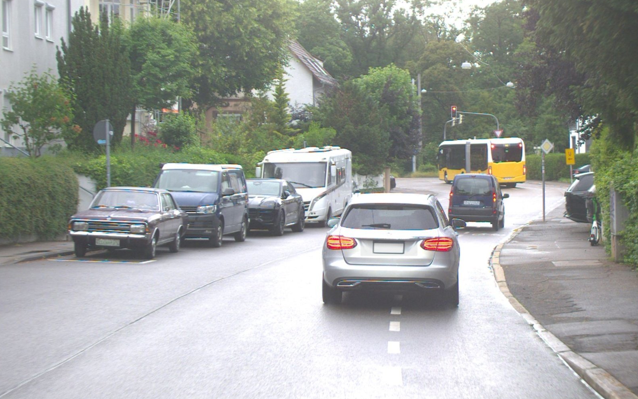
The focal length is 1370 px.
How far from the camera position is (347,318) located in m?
16.6

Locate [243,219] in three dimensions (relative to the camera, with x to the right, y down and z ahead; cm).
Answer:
(-189, 49, 3433)

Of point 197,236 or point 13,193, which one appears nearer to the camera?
point 13,193

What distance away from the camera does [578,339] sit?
47.0 ft

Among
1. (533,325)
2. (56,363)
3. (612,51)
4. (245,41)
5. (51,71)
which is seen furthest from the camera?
(245,41)

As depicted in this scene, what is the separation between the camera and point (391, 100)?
78.0 meters

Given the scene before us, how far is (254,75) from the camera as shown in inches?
2555

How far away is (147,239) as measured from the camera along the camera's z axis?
2726 cm

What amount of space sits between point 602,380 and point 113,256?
1860 cm

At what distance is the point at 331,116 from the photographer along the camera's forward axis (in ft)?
254

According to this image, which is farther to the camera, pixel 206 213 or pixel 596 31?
pixel 206 213

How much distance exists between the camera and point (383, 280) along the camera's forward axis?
16.5 metres

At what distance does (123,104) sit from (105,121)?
2.42ft

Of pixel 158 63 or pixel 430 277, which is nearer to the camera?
pixel 430 277

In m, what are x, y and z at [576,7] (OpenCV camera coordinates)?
(2.16, -1.60, 11.56)

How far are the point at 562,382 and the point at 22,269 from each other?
1448 cm

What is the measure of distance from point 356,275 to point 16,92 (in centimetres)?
2516

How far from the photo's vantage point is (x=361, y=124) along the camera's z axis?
7331 centimetres

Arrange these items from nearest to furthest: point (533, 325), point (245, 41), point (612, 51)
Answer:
point (612, 51)
point (533, 325)
point (245, 41)

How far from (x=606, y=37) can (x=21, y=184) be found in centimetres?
2041

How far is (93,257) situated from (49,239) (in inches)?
180

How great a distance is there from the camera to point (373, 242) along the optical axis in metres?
16.6

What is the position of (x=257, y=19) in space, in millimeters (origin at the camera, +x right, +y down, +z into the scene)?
(-2896, -8414, 64469)
